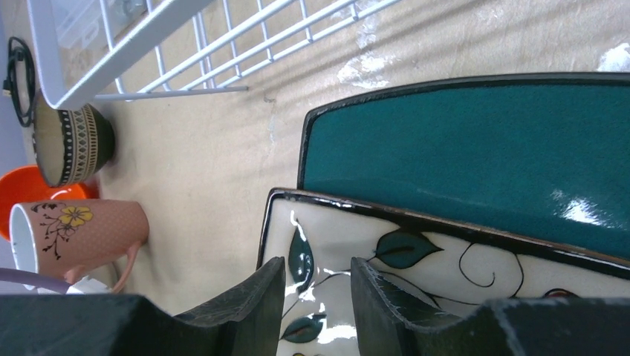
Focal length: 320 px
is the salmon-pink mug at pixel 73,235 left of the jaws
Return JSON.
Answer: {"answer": true}
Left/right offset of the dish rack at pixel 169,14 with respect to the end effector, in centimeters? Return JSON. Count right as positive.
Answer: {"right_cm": -4.6}
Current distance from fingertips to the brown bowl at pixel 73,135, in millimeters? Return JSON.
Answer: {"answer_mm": 332}
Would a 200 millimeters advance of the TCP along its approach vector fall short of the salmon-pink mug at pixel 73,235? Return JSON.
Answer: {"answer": false}
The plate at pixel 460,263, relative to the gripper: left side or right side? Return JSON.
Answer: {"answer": "right"}
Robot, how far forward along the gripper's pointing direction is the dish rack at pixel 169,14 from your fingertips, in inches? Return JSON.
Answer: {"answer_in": 1.1}
